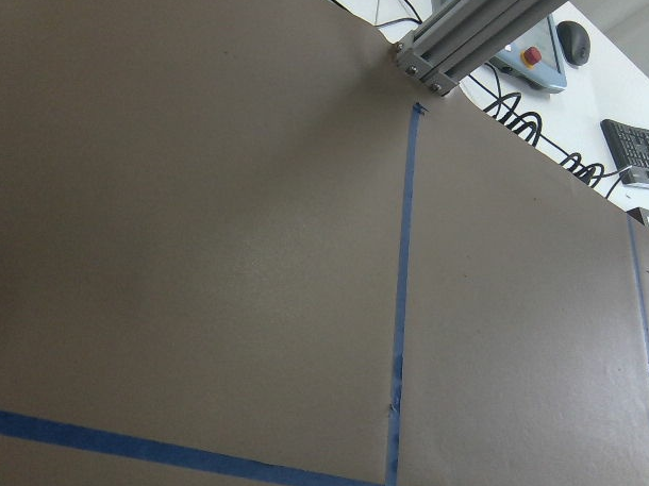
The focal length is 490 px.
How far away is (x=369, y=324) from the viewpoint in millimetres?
361

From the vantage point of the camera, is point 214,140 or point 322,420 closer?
point 322,420

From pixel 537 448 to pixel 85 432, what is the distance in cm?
36.7

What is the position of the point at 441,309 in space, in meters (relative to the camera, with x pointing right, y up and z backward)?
(0.097, -0.056, -0.414)

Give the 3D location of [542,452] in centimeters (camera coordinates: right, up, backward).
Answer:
(18.9, -18.2, -43.1)

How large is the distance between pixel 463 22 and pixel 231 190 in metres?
0.263

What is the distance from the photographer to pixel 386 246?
40.0 cm

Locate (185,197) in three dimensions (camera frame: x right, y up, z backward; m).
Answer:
(-0.087, 0.029, -0.311)

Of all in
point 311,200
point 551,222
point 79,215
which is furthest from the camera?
point 551,222

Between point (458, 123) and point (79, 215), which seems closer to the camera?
point (79, 215)

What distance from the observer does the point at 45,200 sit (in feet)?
0.867

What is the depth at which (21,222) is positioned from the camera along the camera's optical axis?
254mm

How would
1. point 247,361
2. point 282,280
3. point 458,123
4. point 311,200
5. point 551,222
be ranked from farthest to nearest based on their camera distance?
point 551,222 > point 458,123 > point 311,200 > point 282,280 > point 247,361

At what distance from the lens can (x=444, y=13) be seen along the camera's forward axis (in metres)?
0.440

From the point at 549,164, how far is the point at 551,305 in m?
0.191

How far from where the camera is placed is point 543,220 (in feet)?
1.827

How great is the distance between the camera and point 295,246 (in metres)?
0.346

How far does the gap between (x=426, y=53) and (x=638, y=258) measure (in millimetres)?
433

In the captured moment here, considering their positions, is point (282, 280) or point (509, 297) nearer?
point (282, 280)

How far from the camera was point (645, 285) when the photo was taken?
653mm

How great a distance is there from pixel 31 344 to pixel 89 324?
0.028m

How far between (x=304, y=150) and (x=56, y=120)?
17.1cm

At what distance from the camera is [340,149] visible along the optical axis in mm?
406
